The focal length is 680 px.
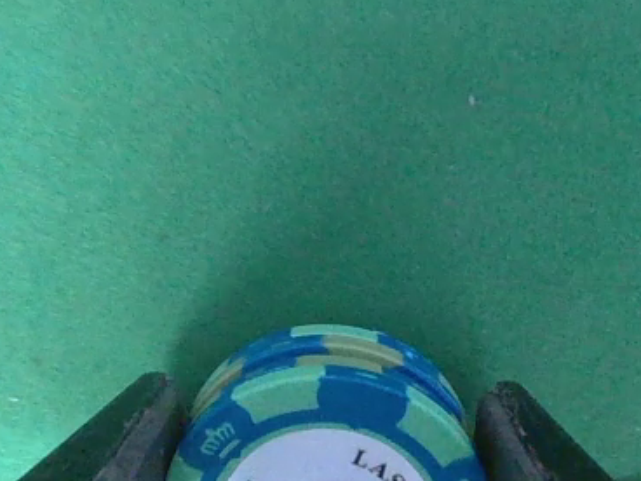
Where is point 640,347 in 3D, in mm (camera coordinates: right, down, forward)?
(46, 15, 99)

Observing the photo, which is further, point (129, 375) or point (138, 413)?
point (129, 375)

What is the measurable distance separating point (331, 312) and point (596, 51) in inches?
1.95

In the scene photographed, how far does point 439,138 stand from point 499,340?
31 mm

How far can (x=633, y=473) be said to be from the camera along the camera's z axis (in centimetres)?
10.5

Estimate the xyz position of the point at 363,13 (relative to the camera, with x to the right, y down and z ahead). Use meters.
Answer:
(0.005, -0.029, 0.084)

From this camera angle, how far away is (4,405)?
4.03 inches

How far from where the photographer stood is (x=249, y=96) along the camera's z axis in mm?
87

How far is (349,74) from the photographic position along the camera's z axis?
0.284ft

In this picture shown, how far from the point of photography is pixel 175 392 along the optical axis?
0.093 m

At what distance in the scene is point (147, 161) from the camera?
0.090 m

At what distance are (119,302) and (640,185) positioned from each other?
73mm

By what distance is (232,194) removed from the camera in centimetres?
9.2

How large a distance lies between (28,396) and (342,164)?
5.7 centimetres

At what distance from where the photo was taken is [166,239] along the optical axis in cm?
9.4

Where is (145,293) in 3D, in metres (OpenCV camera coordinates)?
(-0.024, 0.007, 0.097)

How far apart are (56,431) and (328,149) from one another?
0.192ft

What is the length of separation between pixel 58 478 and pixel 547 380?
0.067 metres

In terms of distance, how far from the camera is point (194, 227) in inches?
3.68
